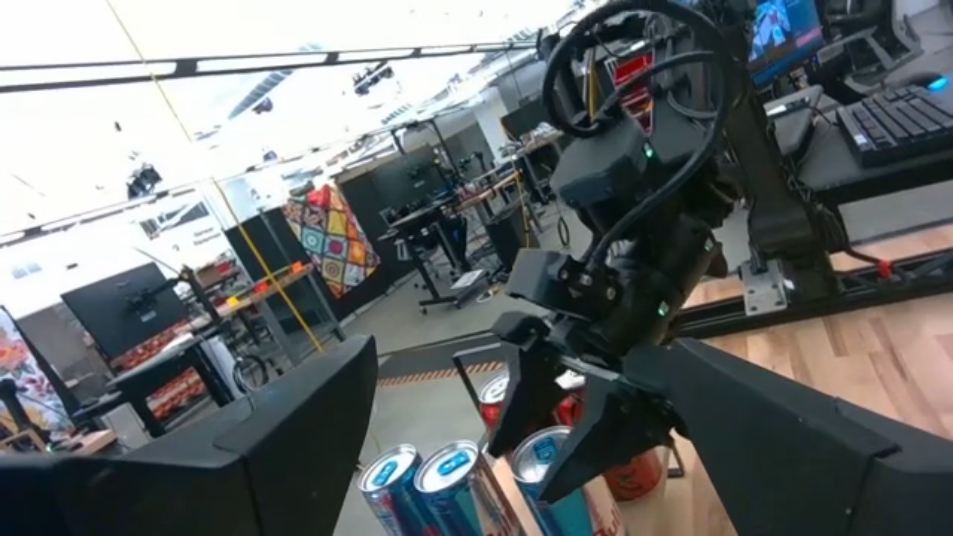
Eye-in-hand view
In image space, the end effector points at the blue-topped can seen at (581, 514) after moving down.
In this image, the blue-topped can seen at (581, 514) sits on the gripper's right.
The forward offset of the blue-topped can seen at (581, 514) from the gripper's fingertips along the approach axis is 13 centimetres.
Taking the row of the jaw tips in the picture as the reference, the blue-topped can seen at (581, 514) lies below it.
